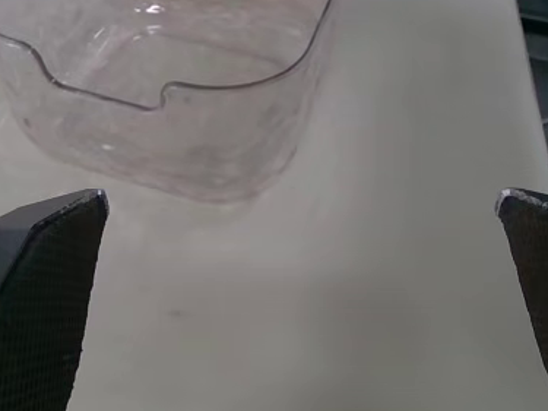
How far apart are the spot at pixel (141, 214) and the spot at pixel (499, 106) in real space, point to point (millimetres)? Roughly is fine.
That's roughly 209 millimetres.
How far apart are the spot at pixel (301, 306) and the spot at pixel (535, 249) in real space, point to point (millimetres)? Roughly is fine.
That's roughly 153 millimetres.
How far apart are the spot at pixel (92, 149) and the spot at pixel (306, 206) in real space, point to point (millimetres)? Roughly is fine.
That's roughly 110 millimetres.
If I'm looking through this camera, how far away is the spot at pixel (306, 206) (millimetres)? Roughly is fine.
It's about 274 millimetres away.
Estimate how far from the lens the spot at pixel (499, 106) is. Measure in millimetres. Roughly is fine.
Roughly 330 millimetres.
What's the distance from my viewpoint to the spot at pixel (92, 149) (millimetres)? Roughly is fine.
Maybe 285 millimetres.
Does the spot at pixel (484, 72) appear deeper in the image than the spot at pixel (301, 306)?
yep
